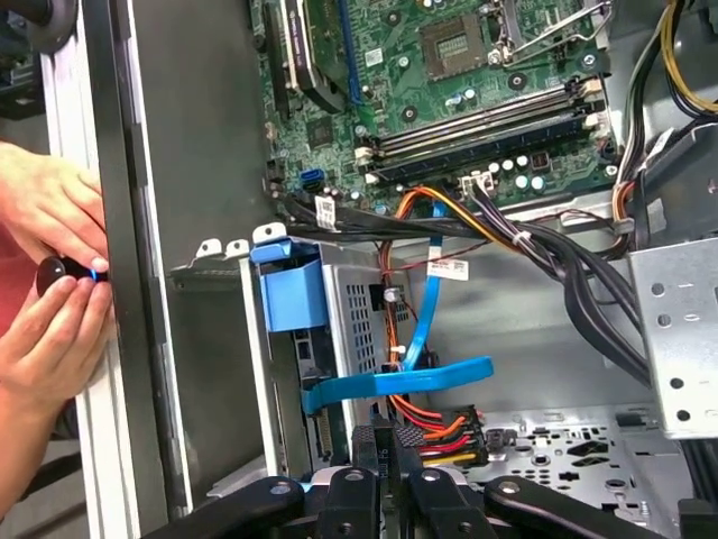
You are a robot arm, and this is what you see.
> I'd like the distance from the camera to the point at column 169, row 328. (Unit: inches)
8.2 inches.
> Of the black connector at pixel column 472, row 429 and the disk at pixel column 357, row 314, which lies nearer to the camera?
the black connector
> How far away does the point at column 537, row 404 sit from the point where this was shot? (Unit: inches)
Somewhere near 12.0 inches.
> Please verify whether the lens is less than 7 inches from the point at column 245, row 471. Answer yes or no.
No.
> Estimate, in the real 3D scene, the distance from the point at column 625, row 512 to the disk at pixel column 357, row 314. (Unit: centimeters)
Roughly 14.0 centimeters in a straight line.
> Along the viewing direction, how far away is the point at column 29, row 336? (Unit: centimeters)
The point at column 29, row 336 sits about 39.6 centimeters away.
